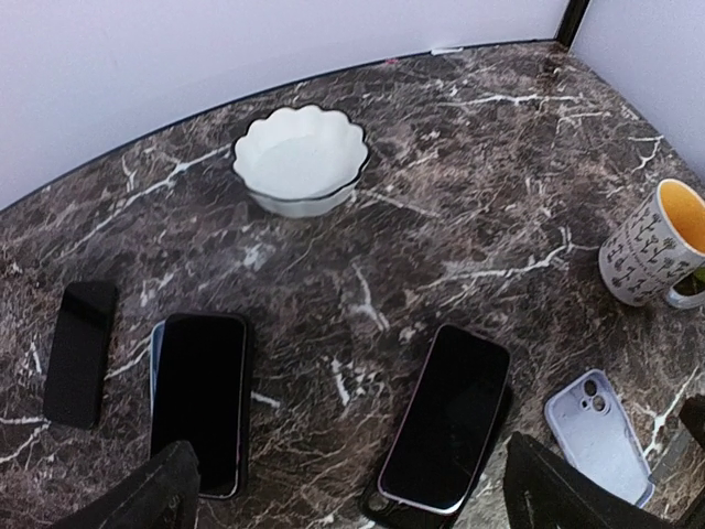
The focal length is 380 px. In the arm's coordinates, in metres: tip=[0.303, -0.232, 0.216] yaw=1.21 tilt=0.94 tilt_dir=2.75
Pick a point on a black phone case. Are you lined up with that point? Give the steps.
Black phone case: pixel (72, 386)
Going straight down, the gripper lands at: (340, 464)
Gap right in the picture: about -0.254 m
Gap up in the picture: about 0.044 m
Picture right, in the arm's axes = (cos(yaw), sin(yaw)) = (cos(1.21), sin(1.21)) = (0.353, 0.936)
Picture up, in the arm's axes = (-sin(yaw), cos(yaw)) = (-0.936, 0.353)
Move = gap right * picture right + gap up * picture up = -0.254 * (0.353, 0.936) + 0.044 * (-0.936, 0.353) = (-0.131, -0.222) m
New position = tip + move = (0.303, -0.232) + (-0.131, -0.222) = (0.172, -0.454) m
Distance to move = sqrt((-0.131)^2 + (-0.222)^2) = 0.258 m
Lined up (within 0.02 m)? 0.258 >= 0.02, so no
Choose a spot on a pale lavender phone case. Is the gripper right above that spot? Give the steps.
Pale lavender phone case: pixel (598, 441)
Going straight down, the gripper lands at: (340, 464)
Gap right in the picture: about 0.236 m
Gap up in the picture: about -0.009 m (measured in the arm's xy plane; from this camera angle, the point appears above the landing spot)
Picture right, in the arm's axes = (cos(yaw), sin(yaw)) = (cos(1.21), sin(1.21)) = (0.353, 0.936)
Picture up, in the arm's axes = (-sin(yaw), cos(yaw)) = (-0.936, 0.353)
Move = gap right * picture right + gap up * picture up = 0.236 * (0.353, 0.936) + (-0.009) * (-0.936, 0.353) = (0.092, 0.218) m
New position = tip + move = (0.303, -0.232) + (0.092, 0.218) = (0.395, -0.014) m
Distance to move = sqrt(0.092^2 + 0.218^2) = 0.237 m
Lined up (within 0.02 m)? 0.237 >= 0.02, so no
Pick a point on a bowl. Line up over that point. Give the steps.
Bowl: pixel (300, 157)
Going straight down, the gripper lands at: (340, 464)
Gap right in the picture: about -0.043 m
Gap up in the picture: about 0.304 m
Picture right, in the arm's axes = (cos(yaw), sin(yaw)) = (cos(1.21), sin(1.21)) = (0.353, 0.936)
Picture up, in the arm's axes = (-sin(yaw), cos(yaw)) = (-0.936, 0.353)
Move = gap right * picture right + gap up * picture up = -0.043 * (0.353, 0.936) + 0.304 * (-0.936, 0.353) = (-0.300, 0.067) m
New position = tip + move = (0.303, -0.232) + (-0.300, 0.067) = (0.003, -0.165) m
Distance to move = sqrt((-0.300)^2 + 0.067^2) = 0.307 m
Lined up to begin with (within 0.02 m)? 0.307 >= 0.02, so no
